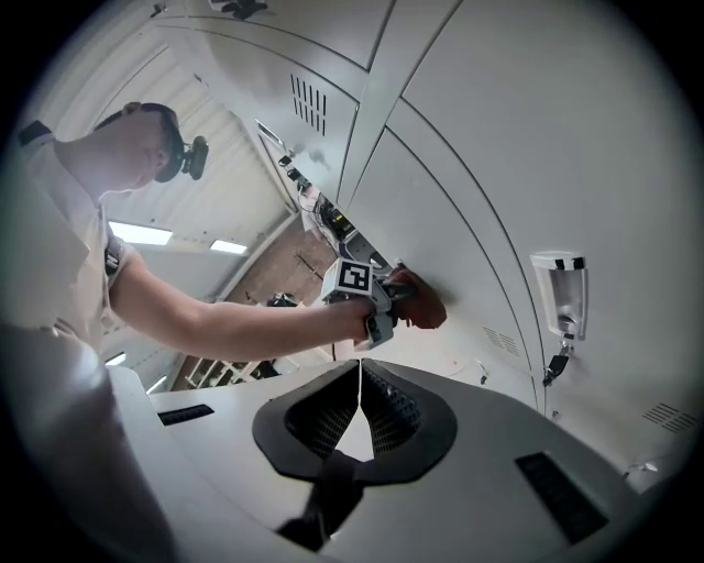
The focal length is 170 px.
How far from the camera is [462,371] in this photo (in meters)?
0.714

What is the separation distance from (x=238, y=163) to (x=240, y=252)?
91.36 inches

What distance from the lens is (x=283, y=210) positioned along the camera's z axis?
423.2cm

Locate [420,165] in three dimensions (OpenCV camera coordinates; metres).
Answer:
(0.053, -0.093, 0.115)

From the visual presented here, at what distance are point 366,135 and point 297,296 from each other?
202.62 inches

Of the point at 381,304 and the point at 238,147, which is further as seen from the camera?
the point at 238,147

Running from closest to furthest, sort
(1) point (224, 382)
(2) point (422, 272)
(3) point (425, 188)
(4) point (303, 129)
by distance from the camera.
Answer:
1. (3) point (425, 188)
2. (4) point (303, 129)
3. (2) point (422, 272)
4. (1) point (224, 382)

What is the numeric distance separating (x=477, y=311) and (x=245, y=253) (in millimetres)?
5091

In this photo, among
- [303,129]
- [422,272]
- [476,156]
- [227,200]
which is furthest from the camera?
[227,200]

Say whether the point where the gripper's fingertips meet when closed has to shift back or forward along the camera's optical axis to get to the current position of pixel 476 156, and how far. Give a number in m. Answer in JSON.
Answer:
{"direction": "back", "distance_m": 0.032}

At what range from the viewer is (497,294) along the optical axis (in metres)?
0.155

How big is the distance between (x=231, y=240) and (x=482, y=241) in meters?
4.469

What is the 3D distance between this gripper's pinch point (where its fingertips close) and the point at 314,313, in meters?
0.177

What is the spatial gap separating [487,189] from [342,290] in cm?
22.0

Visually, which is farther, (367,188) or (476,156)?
(367,188)

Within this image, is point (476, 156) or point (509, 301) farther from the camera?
point (509, 301)

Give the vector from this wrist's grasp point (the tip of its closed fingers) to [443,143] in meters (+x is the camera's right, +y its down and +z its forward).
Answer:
(0.065, -0.143, -0.023)

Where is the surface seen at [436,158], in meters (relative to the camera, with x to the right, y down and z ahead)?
(0.058, -0.088, 0.098)

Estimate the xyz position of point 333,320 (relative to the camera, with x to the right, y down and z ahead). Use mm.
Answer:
(-37, 68, 274)

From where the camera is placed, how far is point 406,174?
135 millimetres

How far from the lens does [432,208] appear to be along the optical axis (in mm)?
145

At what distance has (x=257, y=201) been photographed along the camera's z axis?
10.182 feet

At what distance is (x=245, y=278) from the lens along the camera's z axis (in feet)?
14.569

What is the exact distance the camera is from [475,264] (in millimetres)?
155

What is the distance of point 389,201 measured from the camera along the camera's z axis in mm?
193

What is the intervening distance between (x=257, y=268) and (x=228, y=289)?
1.113 m

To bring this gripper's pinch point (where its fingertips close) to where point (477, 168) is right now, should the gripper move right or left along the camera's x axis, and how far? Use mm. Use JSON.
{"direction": "right", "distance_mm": 85}
